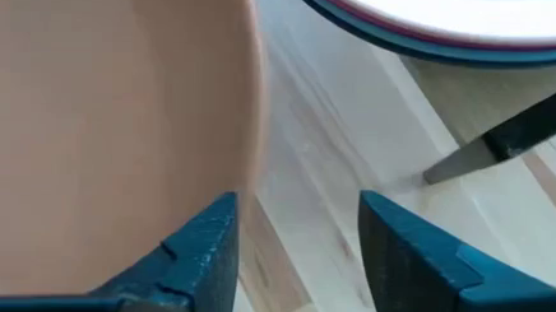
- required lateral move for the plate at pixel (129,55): left
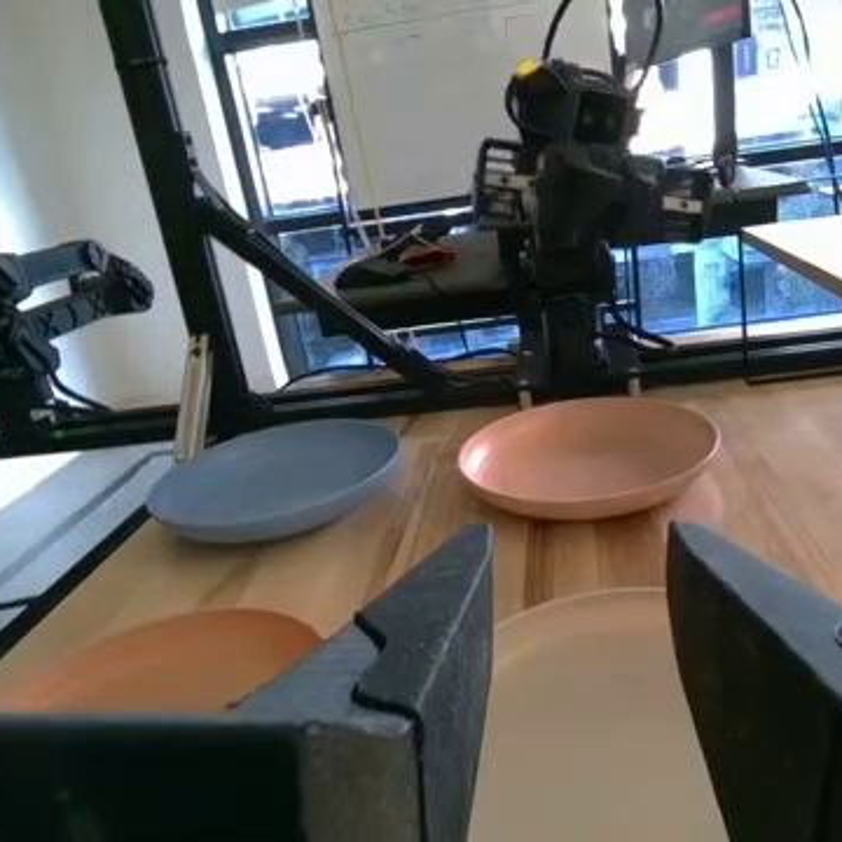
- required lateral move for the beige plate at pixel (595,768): right
